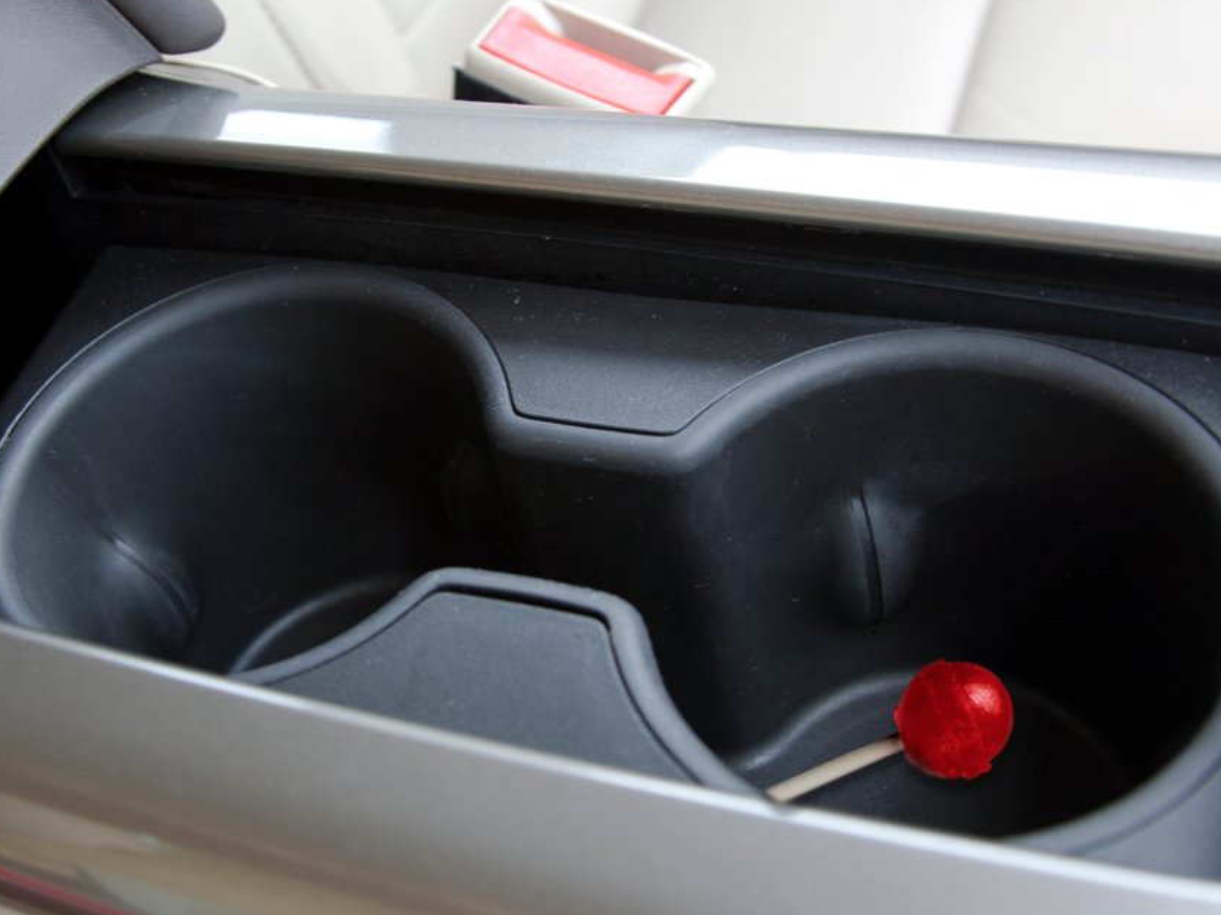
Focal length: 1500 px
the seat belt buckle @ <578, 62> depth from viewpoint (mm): 298
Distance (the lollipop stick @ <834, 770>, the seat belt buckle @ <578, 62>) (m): 0.151
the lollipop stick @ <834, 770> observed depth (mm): 239
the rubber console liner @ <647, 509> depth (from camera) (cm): 22.9
